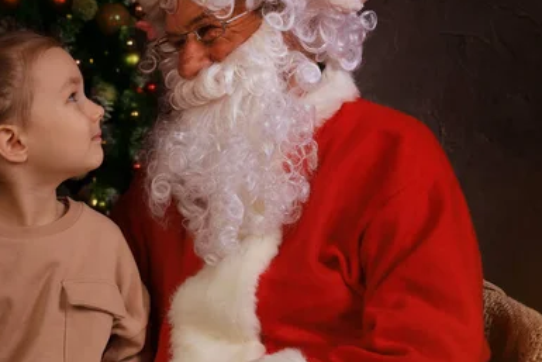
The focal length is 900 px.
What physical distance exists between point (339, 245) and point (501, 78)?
140 cm

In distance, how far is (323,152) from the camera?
7.21ft

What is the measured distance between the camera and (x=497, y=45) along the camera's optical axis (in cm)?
325

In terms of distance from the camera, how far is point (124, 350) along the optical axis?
7.16ft

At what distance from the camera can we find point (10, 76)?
1973 millimetres

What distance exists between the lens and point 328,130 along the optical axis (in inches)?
87.7

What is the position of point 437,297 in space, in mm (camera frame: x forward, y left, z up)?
(1956, -358, -252)

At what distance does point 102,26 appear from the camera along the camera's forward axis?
2862 mm

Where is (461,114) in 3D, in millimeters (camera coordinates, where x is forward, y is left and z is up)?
(3331, -703, 245)

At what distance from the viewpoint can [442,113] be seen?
132 inches

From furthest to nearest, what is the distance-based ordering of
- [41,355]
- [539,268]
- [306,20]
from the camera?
[539,268], [306,20], [41,355]

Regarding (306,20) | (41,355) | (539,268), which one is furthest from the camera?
(539,268)

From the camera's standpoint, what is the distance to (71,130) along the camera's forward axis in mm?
2010

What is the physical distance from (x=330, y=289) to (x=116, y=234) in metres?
0.53

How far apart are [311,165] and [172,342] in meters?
0.54

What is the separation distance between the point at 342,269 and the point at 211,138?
1.48 feet

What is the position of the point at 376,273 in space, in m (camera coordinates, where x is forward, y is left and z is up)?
(2.04, -0.24, -0.21)

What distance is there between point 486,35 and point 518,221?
684 mm

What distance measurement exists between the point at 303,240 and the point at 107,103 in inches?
42.3

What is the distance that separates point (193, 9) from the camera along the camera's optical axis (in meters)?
2.24

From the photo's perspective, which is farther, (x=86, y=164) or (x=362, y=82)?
(x=362, y=82)

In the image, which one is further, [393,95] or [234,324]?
[393,95]
